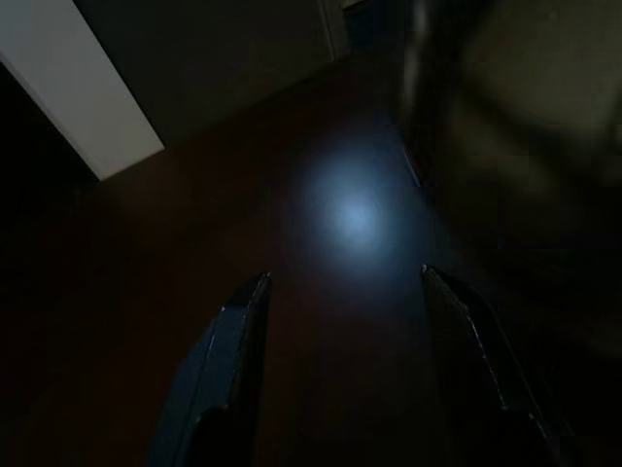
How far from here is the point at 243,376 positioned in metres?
0.075

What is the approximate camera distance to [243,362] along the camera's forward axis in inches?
2.96

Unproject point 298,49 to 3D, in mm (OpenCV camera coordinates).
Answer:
(-32, -413, 891)

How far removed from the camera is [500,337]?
0.077 m

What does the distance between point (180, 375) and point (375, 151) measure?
0.893 ft

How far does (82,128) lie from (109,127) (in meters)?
0.049

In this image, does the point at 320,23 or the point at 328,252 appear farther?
the point at 320,23

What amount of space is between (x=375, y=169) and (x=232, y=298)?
0.740ft

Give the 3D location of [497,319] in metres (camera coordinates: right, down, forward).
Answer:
(0.039, 0.018, 0.083)

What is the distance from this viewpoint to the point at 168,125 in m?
0.863

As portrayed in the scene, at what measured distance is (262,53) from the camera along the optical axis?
2.846 ft

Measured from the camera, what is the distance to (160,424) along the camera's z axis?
2.53 inches

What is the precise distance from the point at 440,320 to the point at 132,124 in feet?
2.845

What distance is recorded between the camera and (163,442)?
0.209 feet

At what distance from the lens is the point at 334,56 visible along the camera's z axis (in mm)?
928

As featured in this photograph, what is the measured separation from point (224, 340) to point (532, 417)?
5.6 centimetres

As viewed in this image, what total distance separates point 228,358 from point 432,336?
0.058m

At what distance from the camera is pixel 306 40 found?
2.916ft

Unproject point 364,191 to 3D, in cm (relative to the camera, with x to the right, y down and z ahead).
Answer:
(3.7, -2.9, 28.3)
